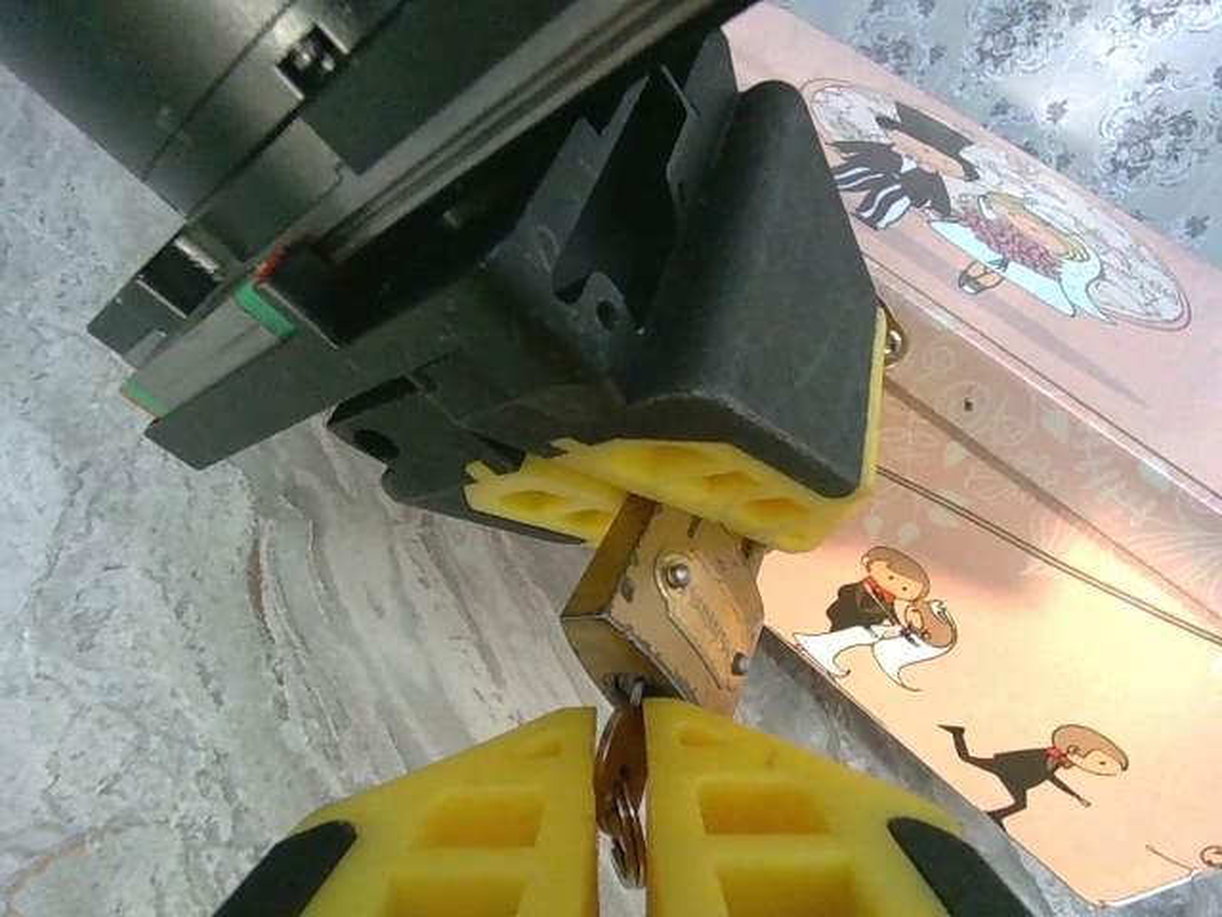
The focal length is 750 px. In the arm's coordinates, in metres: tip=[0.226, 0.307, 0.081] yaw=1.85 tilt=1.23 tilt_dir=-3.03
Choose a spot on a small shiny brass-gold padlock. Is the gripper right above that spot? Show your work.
Small shiny brass-gold padlock: pixel (673, 608)
Going straight down, the gripper lands at: (469, 872)
Gap right in the picture ~ 0.003 m
Gap up in the picture ~ 0.013 m
Picture right, in the arm's axes = (cos(yaw), sin(yaw)) = (cos(1.85), sin(1.85)) = (-0.276, 0.961)
Picture up, in the arm's axes = (-sin(yaw), cos(yaw)) = (-0.961, -0.276)
Move = gap right * picture right + gap up * picture up = 0.003 * (-0.276, 0.961) + 0.013 * (-0.961, -0.276) = (-0.013, -0.001) m
New position = tip + move = (0.226, 0.307) + (-0.013, -0.001) = (0.213, 0.306) m
Distance to move = sqrt((-0.013)**2 + (-0.001)**2) = 0.013 m
Lined up (within 0.02 m)? 0.013 < 0.02, so yes
